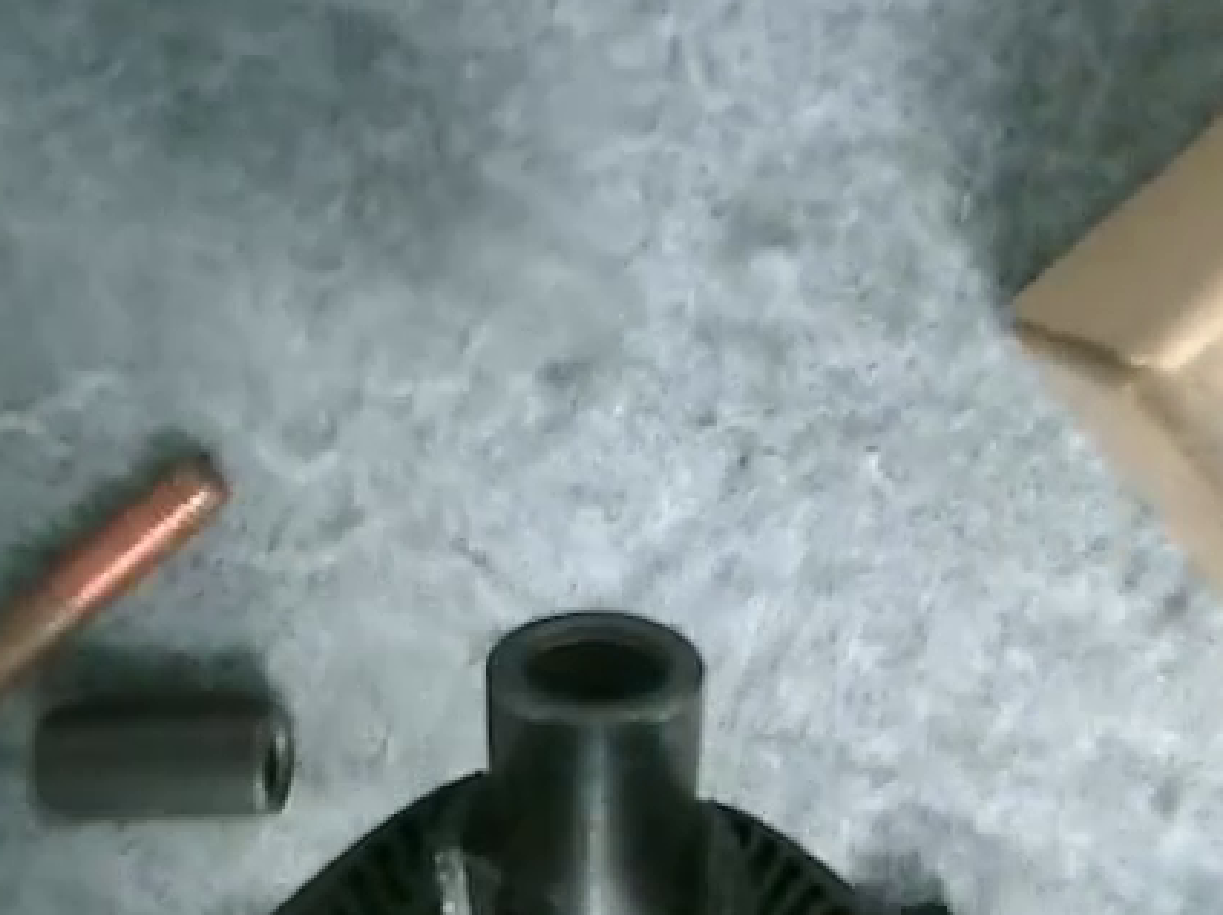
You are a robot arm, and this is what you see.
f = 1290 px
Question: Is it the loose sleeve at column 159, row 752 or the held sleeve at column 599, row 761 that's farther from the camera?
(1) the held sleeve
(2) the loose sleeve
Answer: (2) the loose sleeve

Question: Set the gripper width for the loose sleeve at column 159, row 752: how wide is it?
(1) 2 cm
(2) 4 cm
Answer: (1) 2 cm

